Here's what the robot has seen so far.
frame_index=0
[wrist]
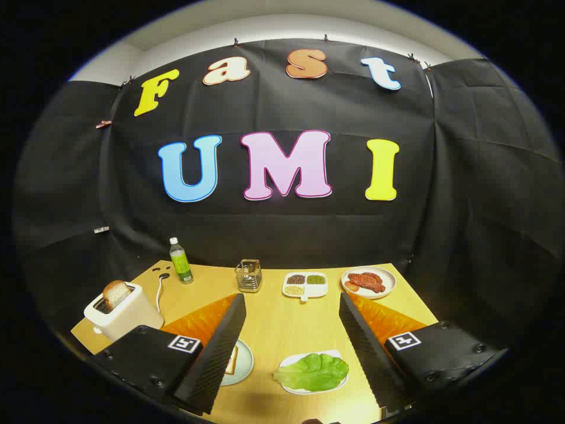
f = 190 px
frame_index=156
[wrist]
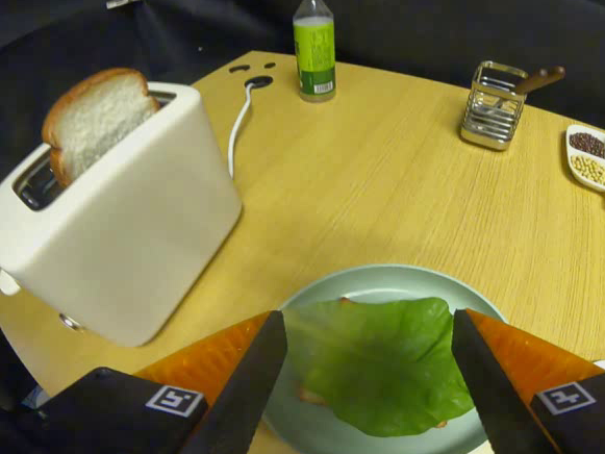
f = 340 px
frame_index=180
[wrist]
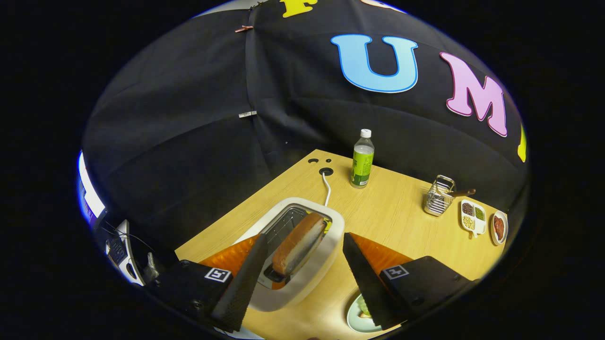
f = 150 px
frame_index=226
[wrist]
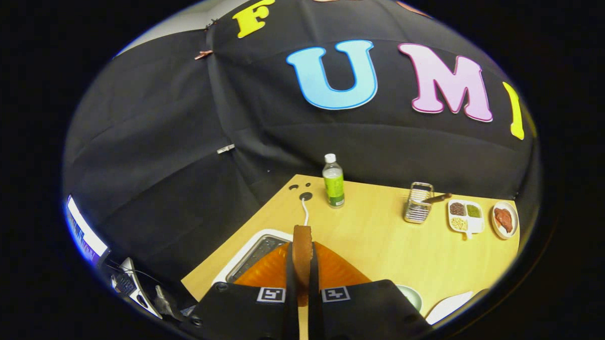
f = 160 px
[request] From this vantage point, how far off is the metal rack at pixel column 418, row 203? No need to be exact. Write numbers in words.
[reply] Thirty-seven centimetres
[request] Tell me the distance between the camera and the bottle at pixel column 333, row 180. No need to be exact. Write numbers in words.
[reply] Fifty centimetres
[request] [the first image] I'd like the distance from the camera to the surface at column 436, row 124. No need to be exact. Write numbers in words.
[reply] Sixty-eight centimetres
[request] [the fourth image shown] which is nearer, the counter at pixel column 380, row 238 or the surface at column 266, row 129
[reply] The counter at pixel column 380, row 238
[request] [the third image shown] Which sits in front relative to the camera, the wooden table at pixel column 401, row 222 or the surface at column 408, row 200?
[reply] The wooden table at pixel column 401, row 222
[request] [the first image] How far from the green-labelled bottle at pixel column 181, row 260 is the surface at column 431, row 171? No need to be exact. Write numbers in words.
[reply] One hundred twenty-four centimetres
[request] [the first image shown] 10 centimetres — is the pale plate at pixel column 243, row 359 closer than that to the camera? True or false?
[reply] False
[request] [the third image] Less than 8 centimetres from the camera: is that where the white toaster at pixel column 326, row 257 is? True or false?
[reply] False
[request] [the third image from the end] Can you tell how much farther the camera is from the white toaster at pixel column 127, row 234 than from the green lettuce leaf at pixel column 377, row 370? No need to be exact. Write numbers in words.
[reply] Three centimetres
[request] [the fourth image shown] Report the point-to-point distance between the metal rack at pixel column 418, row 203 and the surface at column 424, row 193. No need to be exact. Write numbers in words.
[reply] Six centimetres
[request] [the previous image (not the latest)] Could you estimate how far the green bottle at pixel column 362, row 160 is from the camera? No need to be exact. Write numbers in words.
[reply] Forty-four centimetres
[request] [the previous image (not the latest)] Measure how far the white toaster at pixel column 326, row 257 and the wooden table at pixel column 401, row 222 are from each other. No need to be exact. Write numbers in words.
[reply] Thirty-one centimetres
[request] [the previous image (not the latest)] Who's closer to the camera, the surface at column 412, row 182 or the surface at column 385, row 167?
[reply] The surface at column 412, row 182
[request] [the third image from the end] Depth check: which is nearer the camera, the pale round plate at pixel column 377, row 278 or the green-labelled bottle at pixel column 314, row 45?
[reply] The pale round plate
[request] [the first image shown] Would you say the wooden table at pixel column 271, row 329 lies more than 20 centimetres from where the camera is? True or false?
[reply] True
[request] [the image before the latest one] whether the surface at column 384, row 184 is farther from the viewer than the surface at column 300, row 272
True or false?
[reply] True
